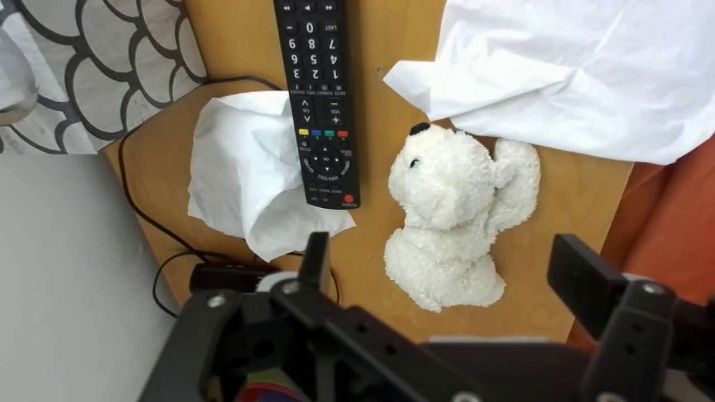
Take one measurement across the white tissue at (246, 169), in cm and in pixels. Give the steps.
Physical size ≈ 15.3 cm
Edges: (210, 100), (288, 251)
Size in the image = sqrt((288 - 210)^2 + (251 - 100)^2) = 170 px
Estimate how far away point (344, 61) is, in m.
0.287
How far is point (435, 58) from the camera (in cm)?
28.9
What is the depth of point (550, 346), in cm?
9.5
